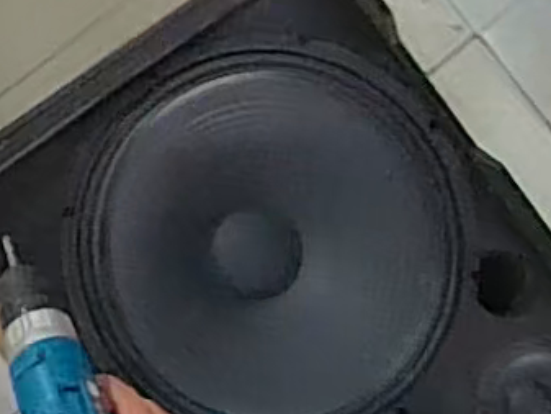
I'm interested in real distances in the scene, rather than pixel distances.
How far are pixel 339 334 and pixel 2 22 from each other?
0.742 meters

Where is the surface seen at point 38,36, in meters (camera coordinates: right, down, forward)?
(-0.362, -0.261, 1.453)

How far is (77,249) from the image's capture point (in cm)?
98.4

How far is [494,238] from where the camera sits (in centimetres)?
109.4

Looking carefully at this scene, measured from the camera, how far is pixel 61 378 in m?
0.572

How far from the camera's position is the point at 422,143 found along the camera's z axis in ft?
3.580

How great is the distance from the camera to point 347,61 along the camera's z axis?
3.599ft

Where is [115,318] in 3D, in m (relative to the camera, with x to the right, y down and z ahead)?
(-0.165, 0.114, 0.982)

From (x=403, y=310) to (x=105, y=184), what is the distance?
0.356 meters

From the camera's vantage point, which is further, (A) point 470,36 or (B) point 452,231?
(A) point 470,36

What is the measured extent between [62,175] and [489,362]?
50.1cm

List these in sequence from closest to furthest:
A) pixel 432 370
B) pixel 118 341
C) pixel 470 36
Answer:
pixel 118 341 → pixel 432 370 → pixel 470 36

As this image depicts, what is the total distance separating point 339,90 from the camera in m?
1.102

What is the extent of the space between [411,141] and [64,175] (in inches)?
15.10

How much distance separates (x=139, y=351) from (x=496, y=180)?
43.7 cm

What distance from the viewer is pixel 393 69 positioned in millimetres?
1092

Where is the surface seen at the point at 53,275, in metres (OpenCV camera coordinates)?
(-0.227, 0.070, 0.969)

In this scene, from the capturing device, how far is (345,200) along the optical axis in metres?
1.106

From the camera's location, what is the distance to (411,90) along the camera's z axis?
1.091 meters

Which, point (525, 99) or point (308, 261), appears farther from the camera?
point (525, 99)

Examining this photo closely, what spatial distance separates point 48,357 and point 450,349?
0.594m

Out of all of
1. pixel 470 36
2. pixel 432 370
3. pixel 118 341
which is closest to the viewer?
pixel 118 341

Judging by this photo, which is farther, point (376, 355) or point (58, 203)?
point (376, 355)
